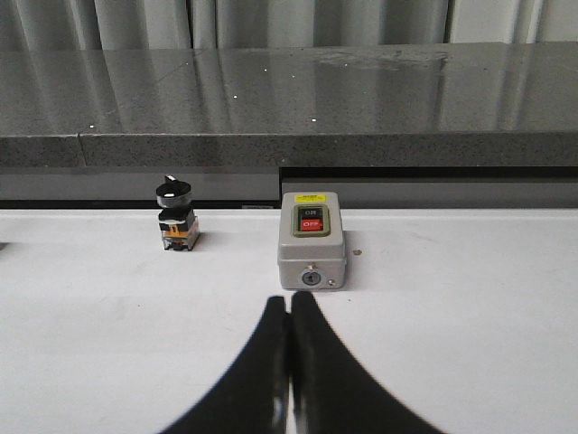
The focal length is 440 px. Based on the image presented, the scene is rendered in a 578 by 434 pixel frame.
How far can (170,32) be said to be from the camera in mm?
1014

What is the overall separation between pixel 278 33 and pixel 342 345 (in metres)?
1.067

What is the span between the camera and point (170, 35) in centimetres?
101.7

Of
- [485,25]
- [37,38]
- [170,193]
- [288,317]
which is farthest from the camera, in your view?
[37,38]

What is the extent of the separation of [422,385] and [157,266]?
0.863ft

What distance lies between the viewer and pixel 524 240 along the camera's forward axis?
0.458 metres

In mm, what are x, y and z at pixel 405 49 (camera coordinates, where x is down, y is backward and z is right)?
(-329, -938, 251)

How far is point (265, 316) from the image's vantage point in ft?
0.326

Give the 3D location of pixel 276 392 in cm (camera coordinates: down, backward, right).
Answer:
(2.9, -7.0, -0.1)

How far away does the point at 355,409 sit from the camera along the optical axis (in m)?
0.065

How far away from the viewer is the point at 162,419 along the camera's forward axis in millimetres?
289

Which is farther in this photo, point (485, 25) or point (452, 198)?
point (485, 25)

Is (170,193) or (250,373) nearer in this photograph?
(250,373)

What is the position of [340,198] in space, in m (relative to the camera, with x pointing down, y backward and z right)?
(-0.010, -0.529, 0.065)

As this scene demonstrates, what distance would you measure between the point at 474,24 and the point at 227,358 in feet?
3.044

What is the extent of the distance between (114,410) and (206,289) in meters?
0.129

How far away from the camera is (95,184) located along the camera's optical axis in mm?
538

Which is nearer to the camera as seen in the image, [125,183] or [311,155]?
[311,155]

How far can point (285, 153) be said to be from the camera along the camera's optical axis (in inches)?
19.29

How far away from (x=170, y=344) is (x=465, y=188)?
1.189ft

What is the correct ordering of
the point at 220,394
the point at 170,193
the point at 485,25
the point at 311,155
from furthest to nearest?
the point at 485,25 > the point at 311,155 > the point at 170,193 > the point at 220,394

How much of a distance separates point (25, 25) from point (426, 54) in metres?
0.904

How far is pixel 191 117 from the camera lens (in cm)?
54.3
